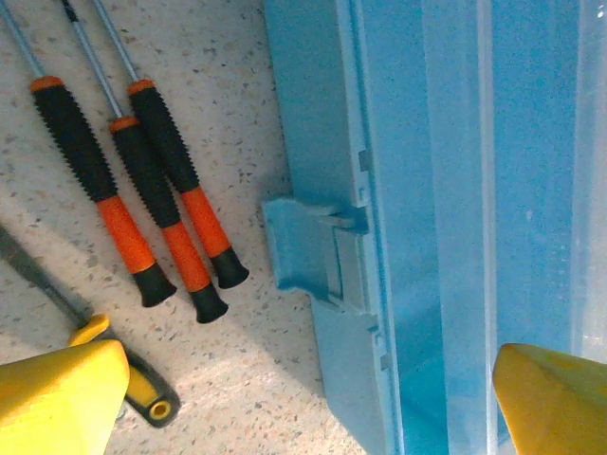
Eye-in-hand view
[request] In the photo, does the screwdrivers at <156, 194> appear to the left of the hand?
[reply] yes
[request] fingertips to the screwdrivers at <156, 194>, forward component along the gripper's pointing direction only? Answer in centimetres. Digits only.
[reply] 7.3
